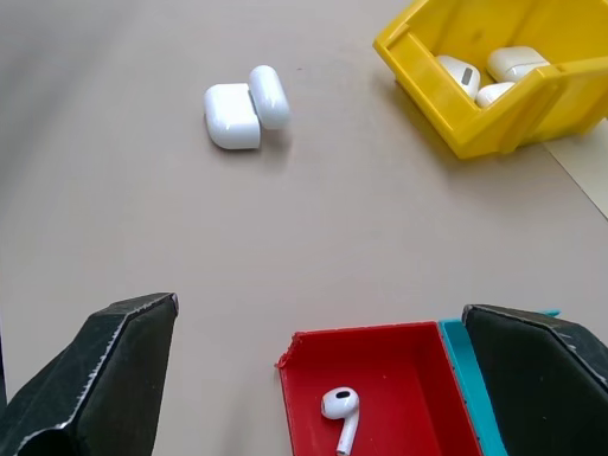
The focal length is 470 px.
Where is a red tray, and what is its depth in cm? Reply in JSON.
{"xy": [416, 449], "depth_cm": 20.8}
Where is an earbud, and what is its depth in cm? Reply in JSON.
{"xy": [339, 402], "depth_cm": 20.3}
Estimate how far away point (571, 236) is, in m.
0.300
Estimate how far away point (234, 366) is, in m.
0.218
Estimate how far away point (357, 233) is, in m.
0.275
